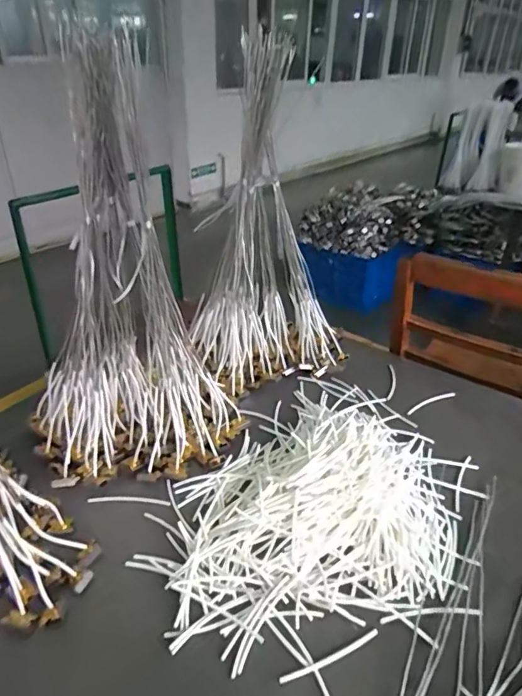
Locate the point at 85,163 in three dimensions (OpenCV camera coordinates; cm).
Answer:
(-22.5, -23.6, 62.0)

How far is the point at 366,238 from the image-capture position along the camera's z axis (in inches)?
104.98

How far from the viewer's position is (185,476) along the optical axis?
76.7 centimetres

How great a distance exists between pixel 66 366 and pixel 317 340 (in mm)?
509

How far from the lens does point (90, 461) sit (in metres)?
0.769

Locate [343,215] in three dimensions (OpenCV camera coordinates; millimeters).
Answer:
(456, -736, 2694)

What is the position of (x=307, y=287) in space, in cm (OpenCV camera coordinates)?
(9.7, -12.6, 101.4)

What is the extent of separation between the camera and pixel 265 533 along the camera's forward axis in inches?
25.94

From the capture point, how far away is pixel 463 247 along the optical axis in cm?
267.7

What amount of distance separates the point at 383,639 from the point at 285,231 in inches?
26.52

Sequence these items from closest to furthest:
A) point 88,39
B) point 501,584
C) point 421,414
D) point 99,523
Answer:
1. point 88,39
2. point 501,584
3. point 99,523
4. point 421,414

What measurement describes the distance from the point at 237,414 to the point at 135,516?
25.9 centimetres

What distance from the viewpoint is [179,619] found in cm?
57.7

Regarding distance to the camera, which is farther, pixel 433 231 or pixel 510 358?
pixel 433 231

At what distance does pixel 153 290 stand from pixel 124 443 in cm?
28.0

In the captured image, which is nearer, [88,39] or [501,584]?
[88,39]

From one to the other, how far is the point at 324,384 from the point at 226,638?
20.85 inches

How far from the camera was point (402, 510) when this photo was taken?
69.7 centimetres

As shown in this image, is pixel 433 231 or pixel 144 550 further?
pixel 433 231

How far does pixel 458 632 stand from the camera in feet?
1.858

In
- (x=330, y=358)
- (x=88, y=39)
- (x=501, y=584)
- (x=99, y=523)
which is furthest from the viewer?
(x=330, y=358)

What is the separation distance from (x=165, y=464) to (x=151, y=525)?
0.346ft

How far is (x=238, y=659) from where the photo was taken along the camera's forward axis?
54.1 cm
